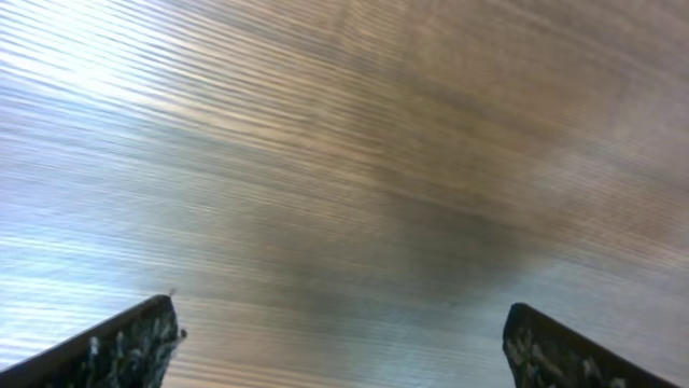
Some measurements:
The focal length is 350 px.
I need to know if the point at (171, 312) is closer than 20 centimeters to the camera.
Yes
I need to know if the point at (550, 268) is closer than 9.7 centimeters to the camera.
No
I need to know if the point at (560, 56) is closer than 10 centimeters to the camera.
No
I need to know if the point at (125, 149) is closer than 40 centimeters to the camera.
Yes
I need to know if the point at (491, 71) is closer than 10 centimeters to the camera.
No
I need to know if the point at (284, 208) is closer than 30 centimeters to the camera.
Yes
